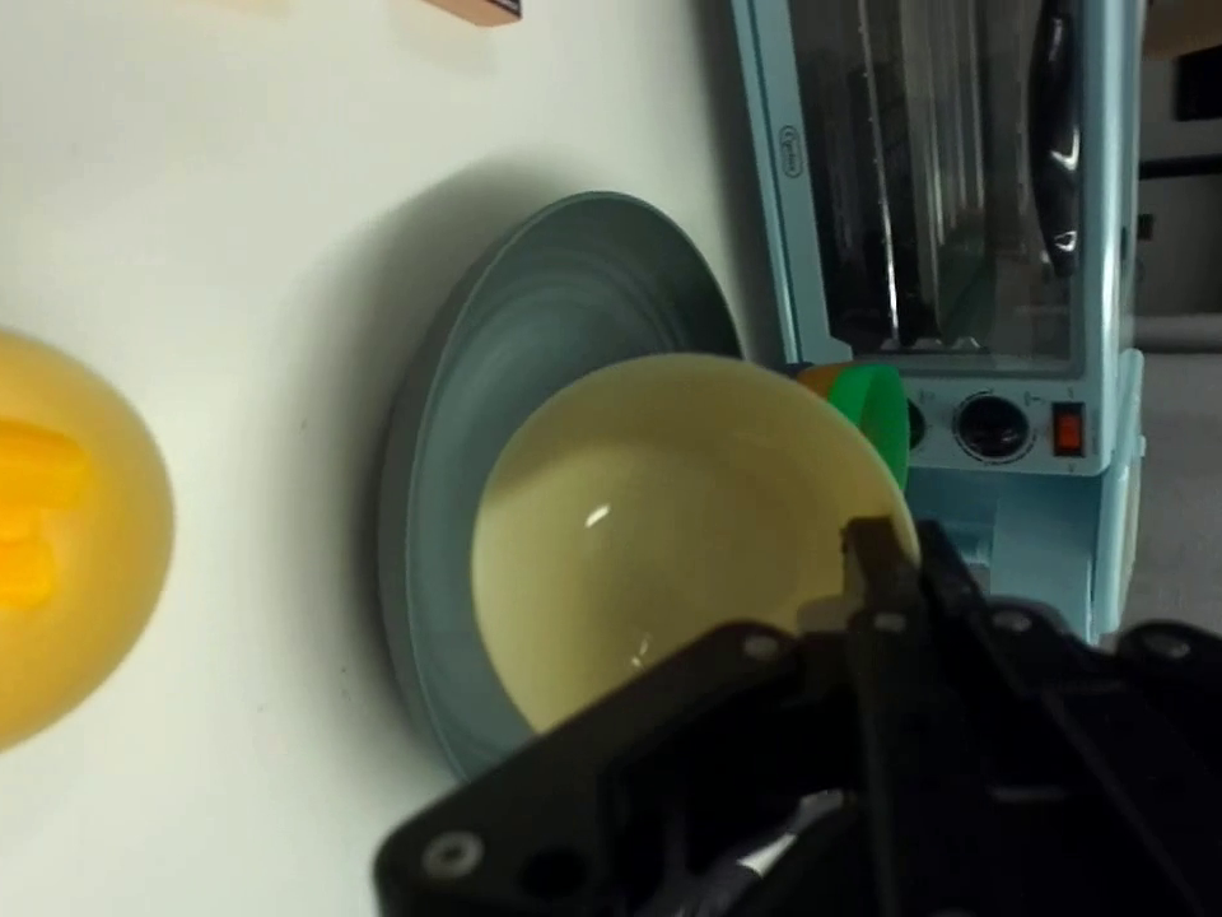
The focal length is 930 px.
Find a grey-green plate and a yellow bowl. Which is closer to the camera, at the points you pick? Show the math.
Grey-green plate: pixel (593, 294), depth ≈ 39.1 cm
Yellow bowl: pixel (684, 479), depth ≈ 18.0 cm
Compare the depths: 18.0 < 39.1
Closer: yellow bowl
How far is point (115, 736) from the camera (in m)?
0.23
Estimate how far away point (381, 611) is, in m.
0.31
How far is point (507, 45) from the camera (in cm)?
35.2
